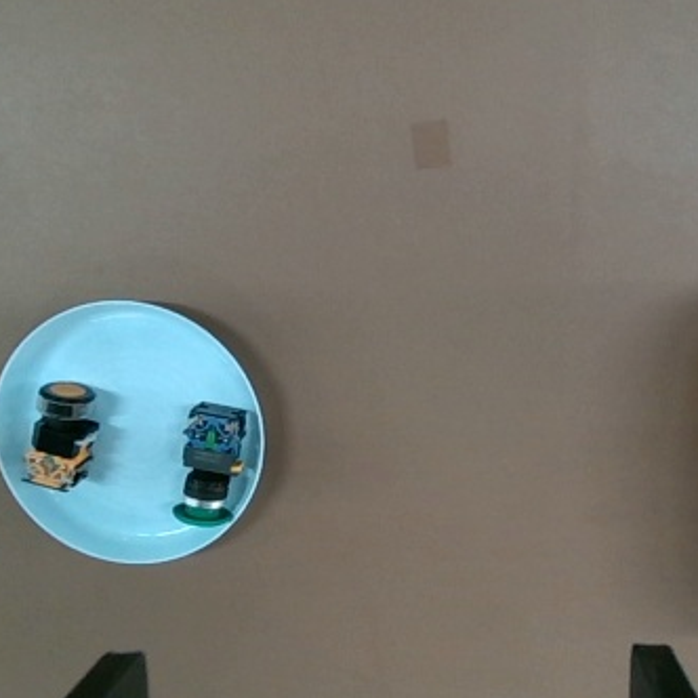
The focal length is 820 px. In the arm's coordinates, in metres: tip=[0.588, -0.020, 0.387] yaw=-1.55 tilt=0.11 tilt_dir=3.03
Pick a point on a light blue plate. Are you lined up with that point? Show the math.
Light blue plate: pixel (148, 358)
Spot straight below the gripper: (439, 333)
Error right in the image: about -0.198 m
Error up in the image: about -0.015 m
Image right, in the arm's axes = (cos(yaw), sin(yaw)) = (cos(-1.55), sin(-1.55)) = (0.021, -1.000)
Image up, in the arm's axes = (-sin(yaw), cos(yaw)) = (1.000, 0.021)
Move = error right * image right + error up * image up = -0.198 * (0.021, -1.000) + (-0.015) * (1.000, 0.021) = (-0.019, 0.198) m
Target = tip + move = (0.588, -0.020) + (-0.019, 0.198) = (0.569, 0.178) m
Length of the move = sqrt((-0.019)^2 + 0.198^2) = 0.199 m
Lined up (within 0.02 m)? 0.199 >= 0.02, so no
